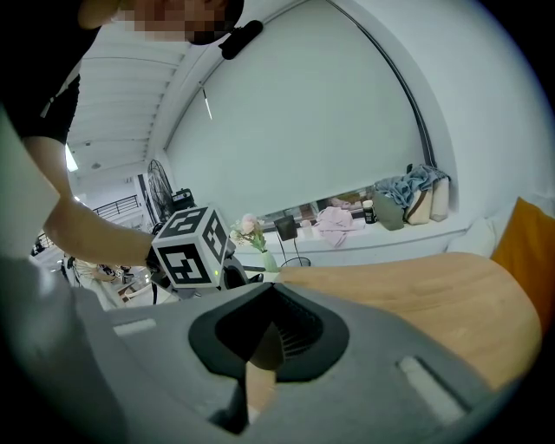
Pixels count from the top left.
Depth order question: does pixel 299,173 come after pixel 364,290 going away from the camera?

Yes

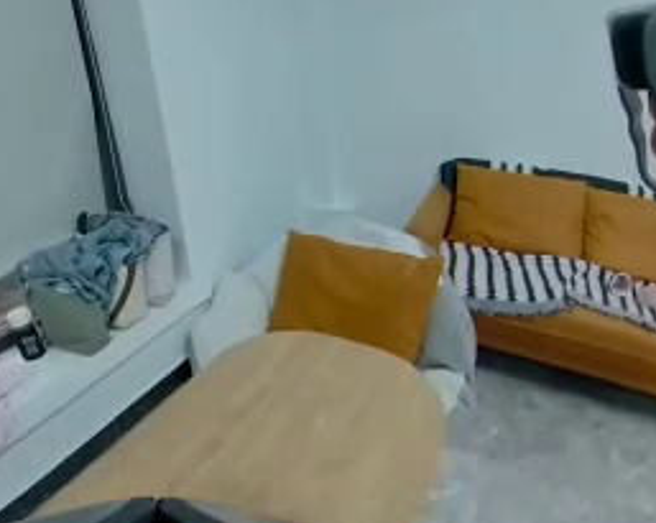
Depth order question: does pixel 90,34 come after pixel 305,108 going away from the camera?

No

